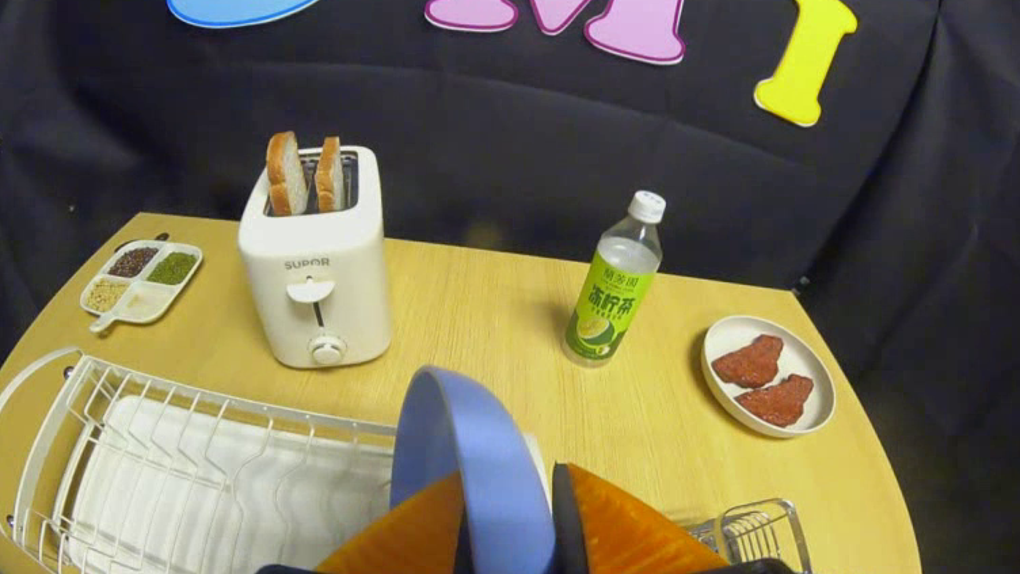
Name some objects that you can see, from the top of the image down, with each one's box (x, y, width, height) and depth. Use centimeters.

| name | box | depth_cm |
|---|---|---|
| bread slice | [266, 132, 42, 84] | 32.0 |
| bread slice | [315, 136, 30, 76] | 32.9 |
| white toaster | [239, 145, 153, 223] | 30.5 |
| green plastic bottle | [564, 190, 102, 176] | 36.7 |
| white plate | [701, 315, 135, 123] | 51.4 |

